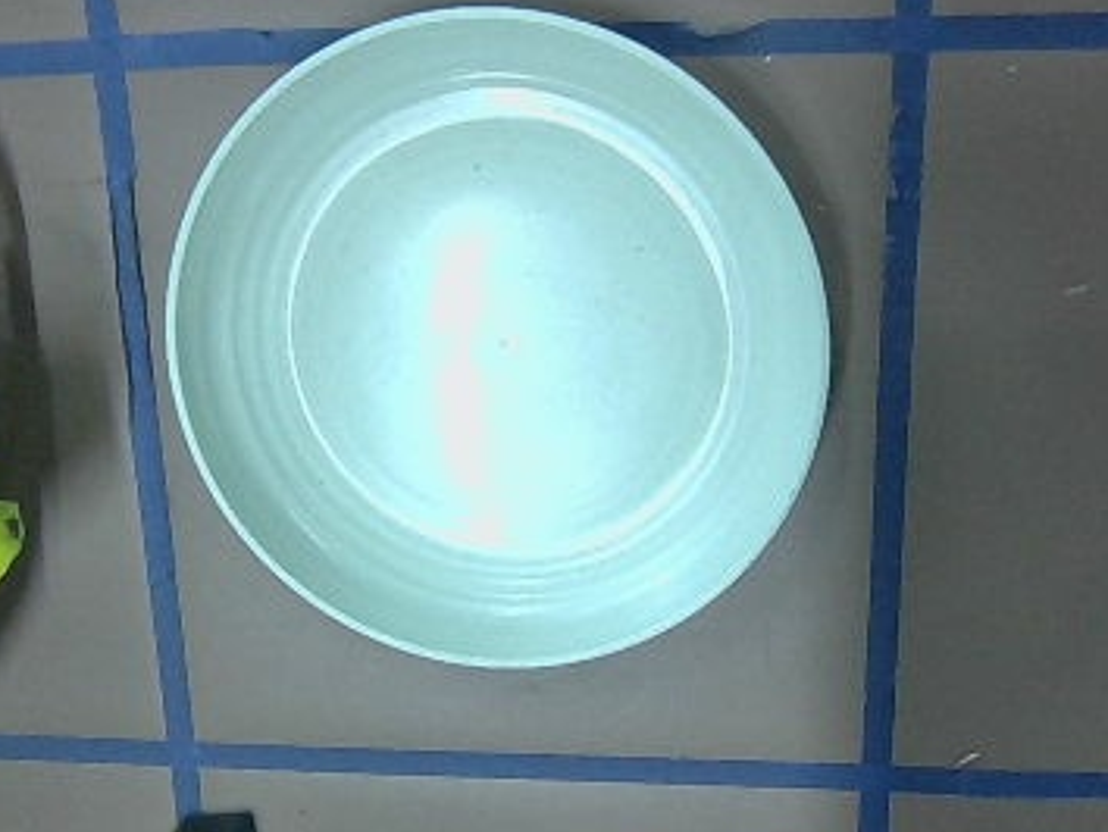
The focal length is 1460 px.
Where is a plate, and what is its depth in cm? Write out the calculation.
Position in the image: (496, 298)
Edges: (167, 336), (827, 336)
Span in the image = 827 - 167 = 660 px
Actual span: about 19.6 cm
Depth = focal length * actual span / span in the image = 1460 * 19.6 / 660 = 43.4 cm
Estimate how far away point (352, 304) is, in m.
0.45
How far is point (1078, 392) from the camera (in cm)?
44.0
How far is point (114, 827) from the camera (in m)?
0.52
